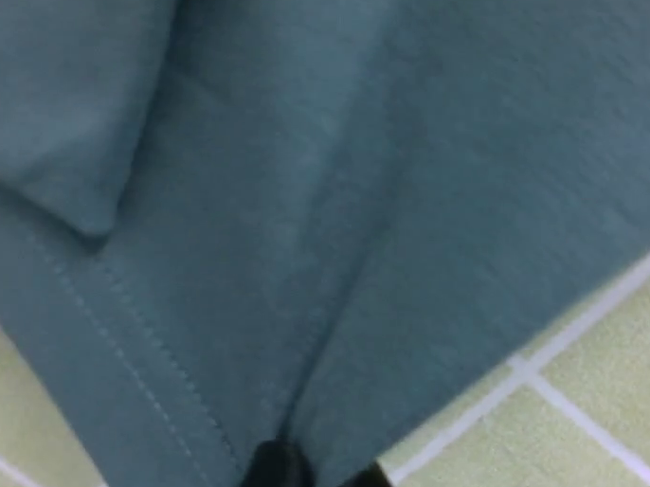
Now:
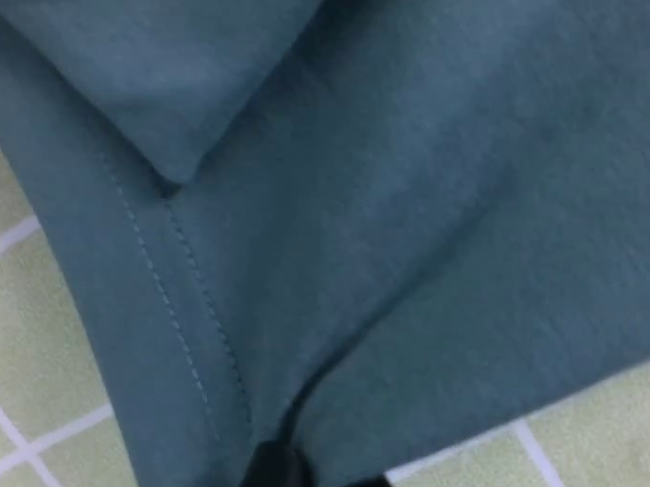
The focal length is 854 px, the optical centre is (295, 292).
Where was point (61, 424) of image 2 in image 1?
[95, 486]
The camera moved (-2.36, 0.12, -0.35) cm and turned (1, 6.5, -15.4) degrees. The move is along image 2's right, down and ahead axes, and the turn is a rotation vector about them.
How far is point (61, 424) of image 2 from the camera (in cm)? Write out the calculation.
In image 1: (95, 486)
Lens distortion: small
Without the rotation = (95, 486) rotated by (-1, -6.5, 15.4) degrees = (-59, 433)
Disparity in x = -59 - 61 = -120 px
Pixels from centre = -59 - 295 = -354 px
Depth = (focal length × move right - pixels from centre × move ahead) / disparity = (854 × (-2.36) - (-354) × (-0.35)) / (-120) = (-2015.44 - 123.9) / (-120) = -2139.34 / (-120) = 17.8 cm
